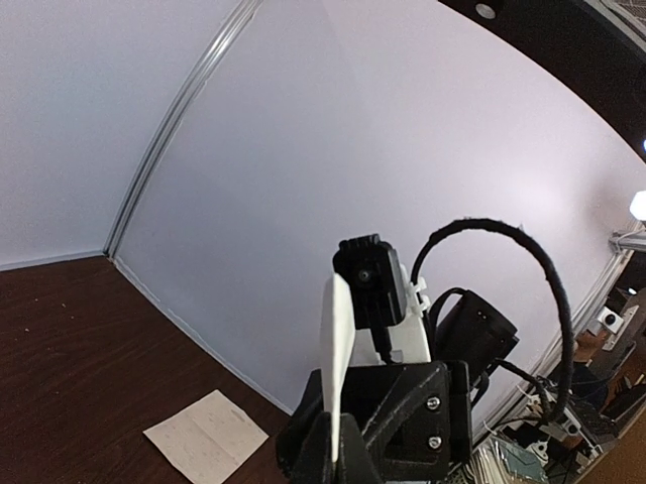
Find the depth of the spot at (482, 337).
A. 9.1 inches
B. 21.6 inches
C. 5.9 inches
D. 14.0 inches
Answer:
A. 9.1 inches
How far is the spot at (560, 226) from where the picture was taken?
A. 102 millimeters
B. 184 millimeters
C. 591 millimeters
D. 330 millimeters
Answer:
C. 591 millimeters
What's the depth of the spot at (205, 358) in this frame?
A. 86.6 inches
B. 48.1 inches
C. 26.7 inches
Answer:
C. 26.7 inches
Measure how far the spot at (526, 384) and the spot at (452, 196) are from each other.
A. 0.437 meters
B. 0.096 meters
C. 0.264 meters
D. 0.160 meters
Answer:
A. 0.437 meters
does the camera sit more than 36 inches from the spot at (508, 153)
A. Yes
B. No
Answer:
B. No
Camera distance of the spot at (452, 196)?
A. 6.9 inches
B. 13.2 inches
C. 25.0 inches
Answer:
C. 25.0 inches
